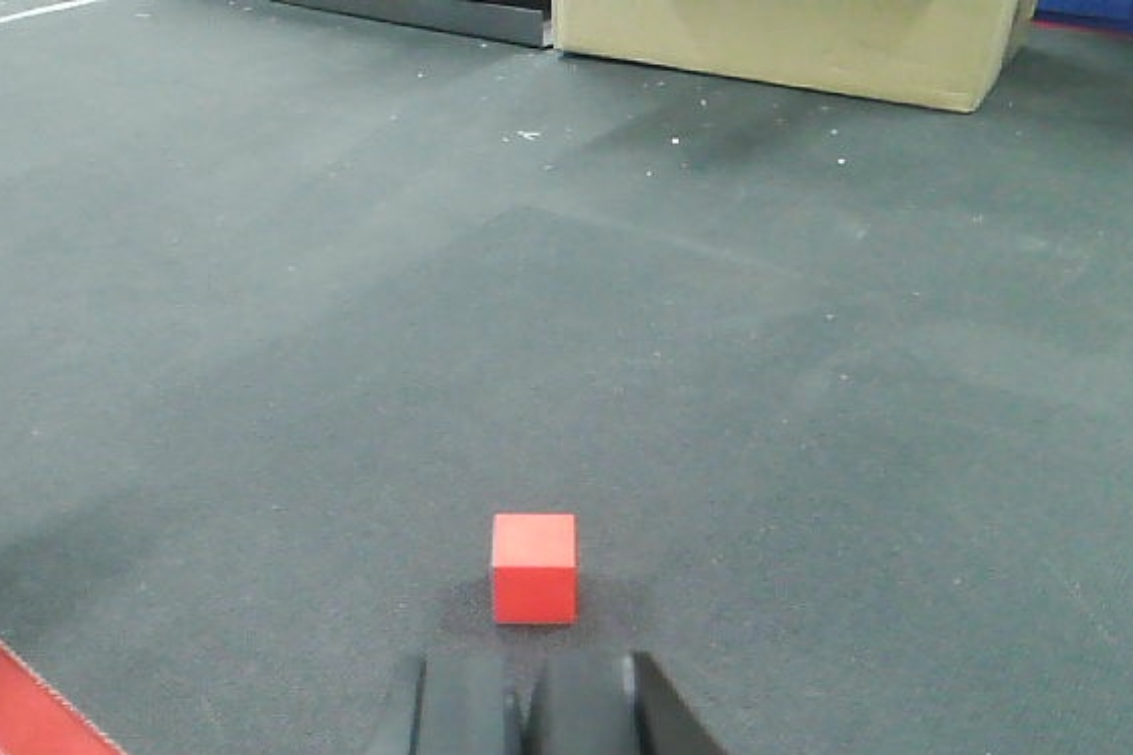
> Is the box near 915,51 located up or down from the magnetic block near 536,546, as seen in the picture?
Up.
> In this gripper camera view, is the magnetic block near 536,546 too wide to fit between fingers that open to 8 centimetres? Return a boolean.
False
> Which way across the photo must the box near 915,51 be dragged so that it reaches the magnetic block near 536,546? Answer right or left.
Left.
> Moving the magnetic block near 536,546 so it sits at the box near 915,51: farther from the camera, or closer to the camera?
Farther.
